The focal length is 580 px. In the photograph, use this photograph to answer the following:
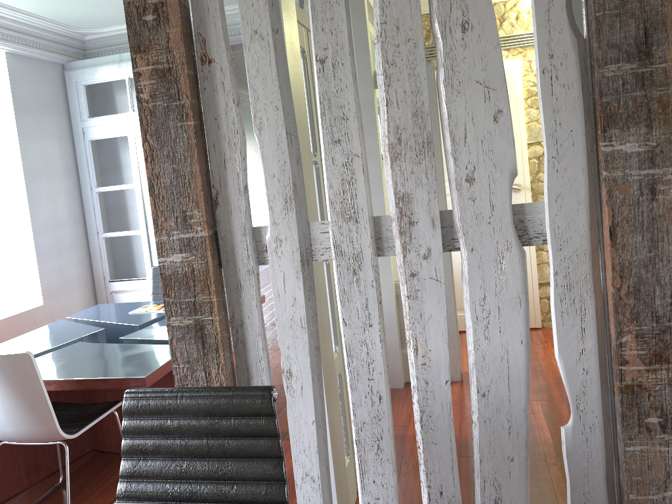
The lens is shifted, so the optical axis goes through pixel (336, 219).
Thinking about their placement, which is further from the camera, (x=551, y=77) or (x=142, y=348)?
(x=142, y=348)

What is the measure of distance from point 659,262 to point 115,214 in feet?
17.4

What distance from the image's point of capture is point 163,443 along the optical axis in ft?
4.90

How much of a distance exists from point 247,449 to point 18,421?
1685 mm

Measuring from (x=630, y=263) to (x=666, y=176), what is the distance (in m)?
0.23

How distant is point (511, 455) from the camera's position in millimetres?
1654

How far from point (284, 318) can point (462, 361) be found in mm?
2986

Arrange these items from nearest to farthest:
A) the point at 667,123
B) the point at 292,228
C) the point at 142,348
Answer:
the point at 667,123 → the point at 292,228 → the point at 142,348

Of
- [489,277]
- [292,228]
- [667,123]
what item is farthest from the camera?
[292,228]

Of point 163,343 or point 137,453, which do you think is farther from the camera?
point 163,343

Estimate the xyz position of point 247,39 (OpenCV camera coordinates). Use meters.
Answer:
(-0.26, -0.52, 1.69)

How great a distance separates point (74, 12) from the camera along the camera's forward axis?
4615mm

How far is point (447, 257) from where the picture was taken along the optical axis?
12.9 feet

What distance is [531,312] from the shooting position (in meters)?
4.99

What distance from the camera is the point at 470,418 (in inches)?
135

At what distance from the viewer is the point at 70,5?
174 inches

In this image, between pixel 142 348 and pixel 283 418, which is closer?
pixel 142 348

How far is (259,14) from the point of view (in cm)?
167

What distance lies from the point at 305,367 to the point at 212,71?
0.93 m

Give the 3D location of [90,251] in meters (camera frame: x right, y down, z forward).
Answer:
(-2.33, 0.31, 5.52)

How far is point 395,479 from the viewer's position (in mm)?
1743

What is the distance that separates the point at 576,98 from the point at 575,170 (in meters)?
0.19

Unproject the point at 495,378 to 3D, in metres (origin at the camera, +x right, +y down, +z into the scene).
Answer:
(0.45, 0.45, 1.64)
